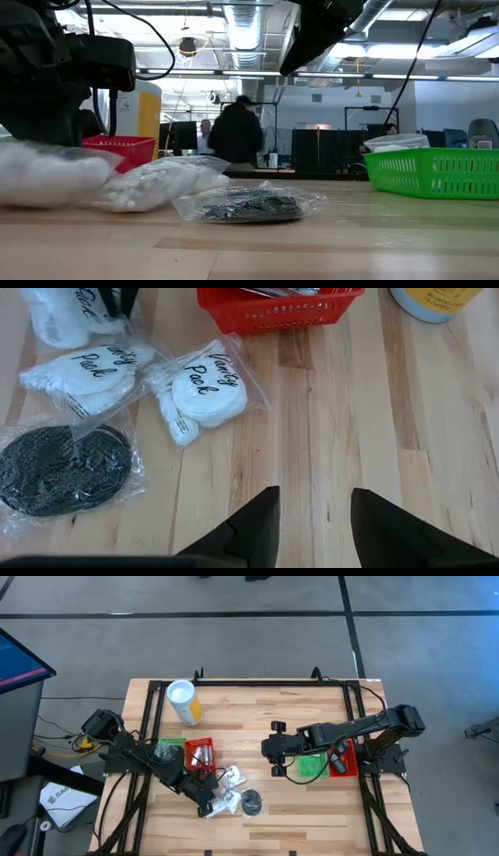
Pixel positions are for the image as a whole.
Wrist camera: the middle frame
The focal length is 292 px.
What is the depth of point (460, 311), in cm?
40.6
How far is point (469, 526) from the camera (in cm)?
30.8
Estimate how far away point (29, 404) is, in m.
0.248
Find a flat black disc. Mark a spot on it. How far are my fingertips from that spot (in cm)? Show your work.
Where the fingertips would meet: at (316, 497), depth ≈ 10.9 cm
Flat black disc: at (63, 467), depth ≈ 23.0 cm
Forward = object depth − fingertip depth = 23.0 − 10.9 = 12.1 cm
Right of the fingertips ≈ -18.8 cm
Down from the fingertips ≈ -0.2 cm
Straight-line distance = √(forward² + right² + down²) = √(12.1² + (-18.8)² + (-0.2)²) = 22.4 cm
